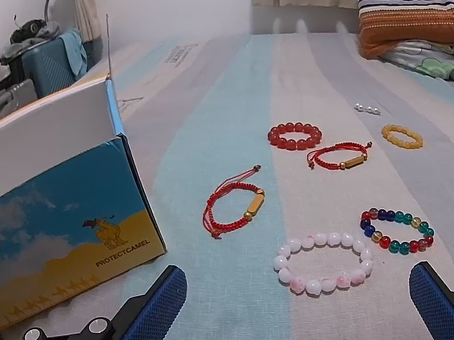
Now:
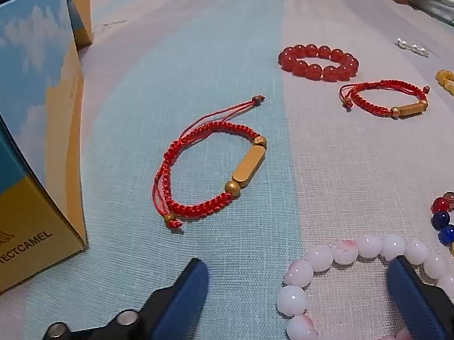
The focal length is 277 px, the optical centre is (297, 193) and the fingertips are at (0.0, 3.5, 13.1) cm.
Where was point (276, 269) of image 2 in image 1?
[273, 251]
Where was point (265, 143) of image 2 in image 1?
[264, 192]
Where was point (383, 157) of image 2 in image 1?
[332, 194]
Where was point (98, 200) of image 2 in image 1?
[169, 227]
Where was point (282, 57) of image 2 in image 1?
[270, 135]
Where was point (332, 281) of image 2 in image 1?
[302, 256]
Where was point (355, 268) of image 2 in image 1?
[314, 250]
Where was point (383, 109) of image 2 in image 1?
[334, 164]
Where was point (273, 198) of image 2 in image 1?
[270, 220]
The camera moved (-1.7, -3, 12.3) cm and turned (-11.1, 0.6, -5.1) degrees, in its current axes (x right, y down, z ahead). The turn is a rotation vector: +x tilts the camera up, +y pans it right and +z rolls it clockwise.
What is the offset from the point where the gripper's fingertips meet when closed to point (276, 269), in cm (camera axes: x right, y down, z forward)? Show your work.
Match in image 1: (273, 251)
Lens distortion: small
With the camera's turn undone = (273, 251) rotated by (11.1, -0.6, 5.1) degrees = (268, 194)
Disparity in y = 194 - 269 = -75 px
Pixels from centre = 194 - 193 = 1 px
Depth = (focal length * move down - pixels from centre * move ahead) / disparity = (277 * (-3) - 1 * 12.3) / (-75) = (-831 - 12.3) / (-75) = -843.3 / (-75) = 11.2 cm
Right of the camera = (x - centre x) * depth / focal length = (276 - 297) * 11.2 / 277 = -0.8 cm
Down from the camera = (y - centre y) * depth / focal length = (269 - 193) * 11.2 / 277 = 3.1 cm
From the fingertips = (right, down, depth) - fingertips = (-0.8, 3.1, 11.2) - (0.0, 3.5, 13.1) = (-0.8, -0.4, -1.9) cm
Between the fingers? yes
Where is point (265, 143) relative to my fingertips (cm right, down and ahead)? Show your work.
Match in image 1: (264, 192)
Lens distortion: small
With the camera's turn undone = (264, 192) rotated by (11.1, -0.6, 5.1) degrees = (263, 134)
Disparity in y = 134 - 143 = -9 px, too small to triangulate
Depth ≈ 15.9 cm
Right of the camera = (x - centre x) * depth / focal length = (265 - 297) * 15.9 / 277 = -1.8 cm
Down from the camera = (y - centre y) * depth / focal length = (143 - 193) * 15.9 / 277 = -2.9 cm
From the fingertips = (right, down, depth) - fingertips = (-1.8, -2.9, 15.9) - (0.0, 3.5, 13.1) = (-1.8, -6.4, 2.8) cm
Between the fingers? no
